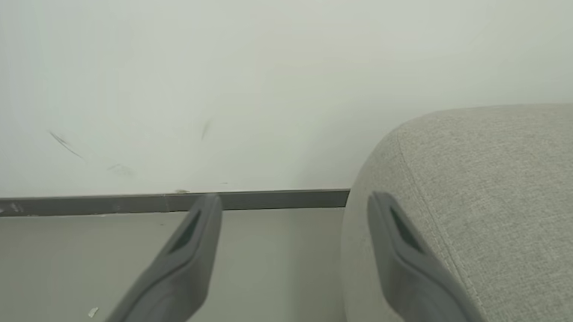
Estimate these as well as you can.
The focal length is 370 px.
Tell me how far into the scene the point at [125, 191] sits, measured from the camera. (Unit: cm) 71.0 centimetres
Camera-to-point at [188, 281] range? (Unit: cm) 8.1 centimetres
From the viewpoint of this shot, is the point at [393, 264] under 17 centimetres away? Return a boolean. true
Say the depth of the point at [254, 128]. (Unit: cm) 64.0 centimetres
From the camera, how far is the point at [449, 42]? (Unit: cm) 56.6 centimetres
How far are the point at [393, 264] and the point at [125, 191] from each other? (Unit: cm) 71.1 centimetres
